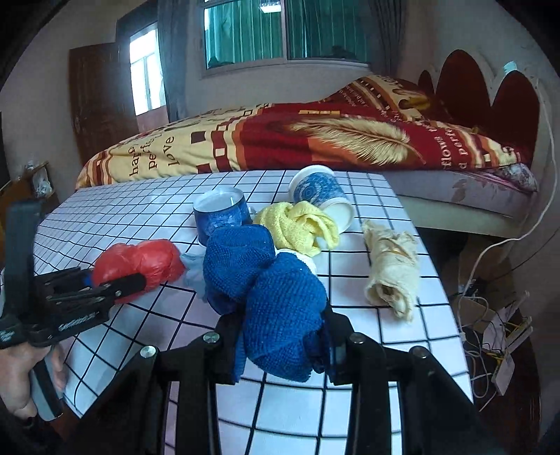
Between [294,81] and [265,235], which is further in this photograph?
[294,81]

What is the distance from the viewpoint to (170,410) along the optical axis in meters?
0.111

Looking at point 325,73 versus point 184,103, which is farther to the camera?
point 184,103

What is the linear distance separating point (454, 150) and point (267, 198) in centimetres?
50.8

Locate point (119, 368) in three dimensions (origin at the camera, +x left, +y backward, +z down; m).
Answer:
(0.155, -0.132, 0.120)

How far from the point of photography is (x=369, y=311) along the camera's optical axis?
0.581 feet

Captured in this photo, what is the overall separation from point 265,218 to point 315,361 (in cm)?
16.9

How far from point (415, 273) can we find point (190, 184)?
46.6 centimetres

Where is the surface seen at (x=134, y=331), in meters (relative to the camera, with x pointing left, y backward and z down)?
(0.152, -0.168, 0.093)

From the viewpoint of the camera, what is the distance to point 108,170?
22.49 inches

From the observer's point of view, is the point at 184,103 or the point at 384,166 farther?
the point at 184,103

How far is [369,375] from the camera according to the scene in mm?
55

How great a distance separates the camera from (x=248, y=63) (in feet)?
4.601

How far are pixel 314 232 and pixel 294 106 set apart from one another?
842 mm

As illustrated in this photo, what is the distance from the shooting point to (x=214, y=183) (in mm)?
440

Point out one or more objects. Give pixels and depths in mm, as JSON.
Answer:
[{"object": "blue cloth", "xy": [270, 291], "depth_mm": 89}]

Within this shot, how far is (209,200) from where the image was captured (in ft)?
0.878

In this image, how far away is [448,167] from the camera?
1.343 ft
